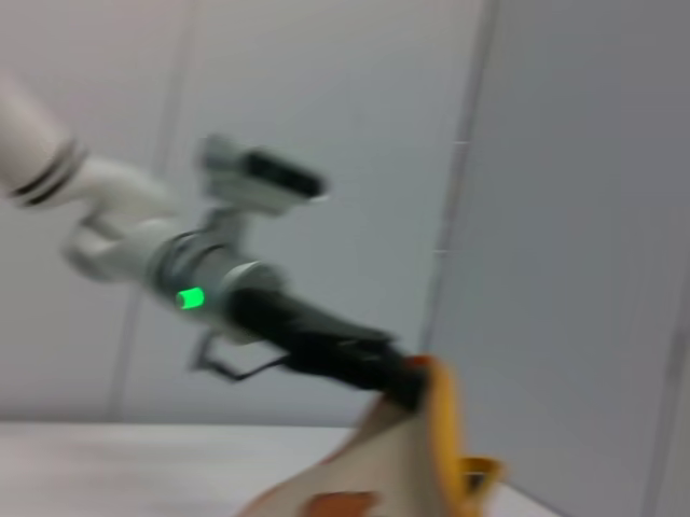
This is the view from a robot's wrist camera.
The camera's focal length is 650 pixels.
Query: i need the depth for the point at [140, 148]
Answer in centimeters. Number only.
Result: 76.1
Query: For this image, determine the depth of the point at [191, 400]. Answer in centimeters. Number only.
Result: 82.5
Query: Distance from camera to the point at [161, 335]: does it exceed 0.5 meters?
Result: yes
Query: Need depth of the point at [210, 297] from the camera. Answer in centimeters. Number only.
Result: 43.6
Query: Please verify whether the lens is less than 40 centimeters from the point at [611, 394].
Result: no
